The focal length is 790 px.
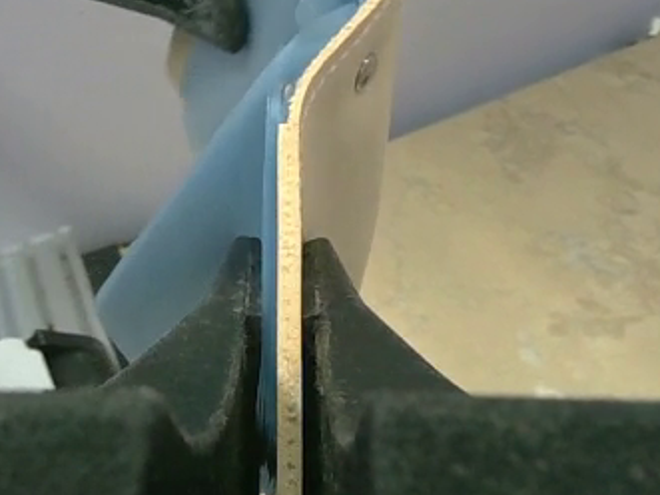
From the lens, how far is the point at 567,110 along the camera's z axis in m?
0.84

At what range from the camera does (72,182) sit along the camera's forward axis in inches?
28.69

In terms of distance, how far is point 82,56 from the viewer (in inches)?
25.45

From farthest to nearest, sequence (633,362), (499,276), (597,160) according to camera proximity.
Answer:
1. (597,160)
2. (499,276)
3. (633,362)

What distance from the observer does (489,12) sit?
831 mm

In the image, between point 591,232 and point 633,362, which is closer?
point 633,362

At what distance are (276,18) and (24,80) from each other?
1.772 ft

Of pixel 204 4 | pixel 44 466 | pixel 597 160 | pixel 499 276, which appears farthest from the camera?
pixel 597 160

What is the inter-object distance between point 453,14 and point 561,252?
278mm

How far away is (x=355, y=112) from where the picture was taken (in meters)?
0.14

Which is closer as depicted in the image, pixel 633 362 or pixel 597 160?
pixel 633 362

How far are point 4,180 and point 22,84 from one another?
101 mm

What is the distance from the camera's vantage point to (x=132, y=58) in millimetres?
667

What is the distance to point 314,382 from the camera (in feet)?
0.29

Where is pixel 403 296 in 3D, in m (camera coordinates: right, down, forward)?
(0.062, 0.041, 0.685)

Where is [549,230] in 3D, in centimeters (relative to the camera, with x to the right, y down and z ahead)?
(19.8, -1.6, 72.3)

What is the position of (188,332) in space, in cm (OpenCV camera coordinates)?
(-1.8, 1.1, 9.9)

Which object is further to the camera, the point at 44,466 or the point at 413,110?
the point at 413,110

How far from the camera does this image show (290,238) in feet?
0.35

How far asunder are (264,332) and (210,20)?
0.10m

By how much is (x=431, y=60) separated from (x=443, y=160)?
116mm

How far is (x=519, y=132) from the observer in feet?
2.69

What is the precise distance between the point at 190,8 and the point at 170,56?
30 millimetres
